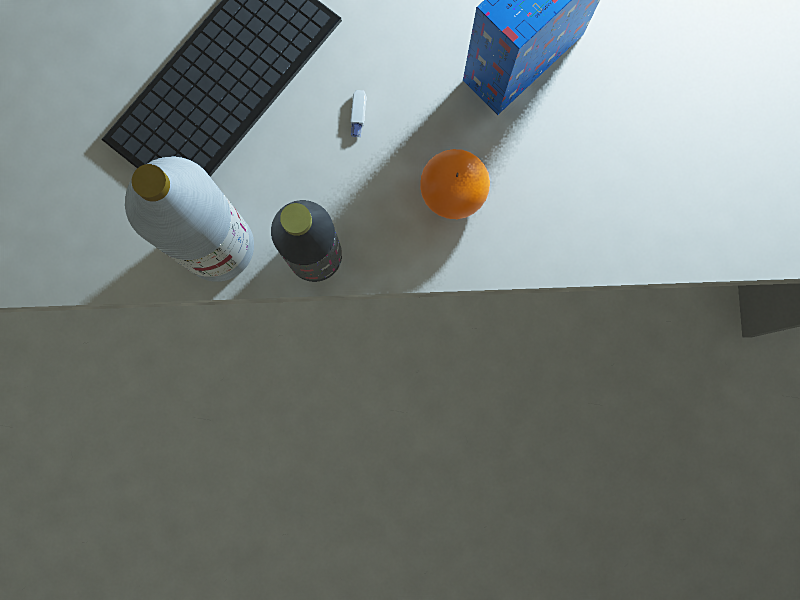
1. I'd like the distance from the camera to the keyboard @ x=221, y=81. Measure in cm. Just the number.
113
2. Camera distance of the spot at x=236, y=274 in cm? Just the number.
111
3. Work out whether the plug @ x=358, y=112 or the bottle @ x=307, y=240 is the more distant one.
plug
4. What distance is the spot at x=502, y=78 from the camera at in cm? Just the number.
104
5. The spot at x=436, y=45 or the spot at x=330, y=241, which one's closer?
spot at x=330, y=241
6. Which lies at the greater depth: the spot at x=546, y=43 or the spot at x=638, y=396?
spot at x=638, y=396
